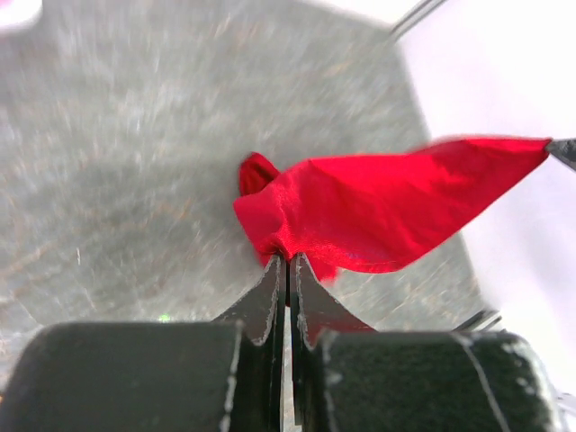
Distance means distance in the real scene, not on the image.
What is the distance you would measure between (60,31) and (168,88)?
127 mm

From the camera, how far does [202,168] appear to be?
1.506ft

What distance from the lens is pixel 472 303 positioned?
2.478ft

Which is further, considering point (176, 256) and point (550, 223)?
point (550, 223)

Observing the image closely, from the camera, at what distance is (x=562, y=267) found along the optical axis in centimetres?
69.6

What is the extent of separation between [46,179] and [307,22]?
540mm

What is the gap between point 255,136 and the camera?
0.524 meters

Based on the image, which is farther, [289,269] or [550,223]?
[550,223]

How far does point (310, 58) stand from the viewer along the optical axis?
0.649 meters

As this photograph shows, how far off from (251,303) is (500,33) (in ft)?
2.859

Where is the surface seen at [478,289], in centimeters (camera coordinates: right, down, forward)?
(41.5, 16.1, 78.4)

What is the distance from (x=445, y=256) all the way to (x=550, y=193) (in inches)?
9.26

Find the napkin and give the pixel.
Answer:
(378, 207)

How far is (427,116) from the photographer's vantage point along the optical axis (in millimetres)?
865

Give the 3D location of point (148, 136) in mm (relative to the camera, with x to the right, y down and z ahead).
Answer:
(-176, -99, 427)

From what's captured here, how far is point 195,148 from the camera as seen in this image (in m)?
0.460

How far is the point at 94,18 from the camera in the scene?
42.6 centimetres

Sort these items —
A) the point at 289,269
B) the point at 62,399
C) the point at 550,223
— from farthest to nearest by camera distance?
1. the point at 550,223
2. the point at 289,269
3. the point at 62,399
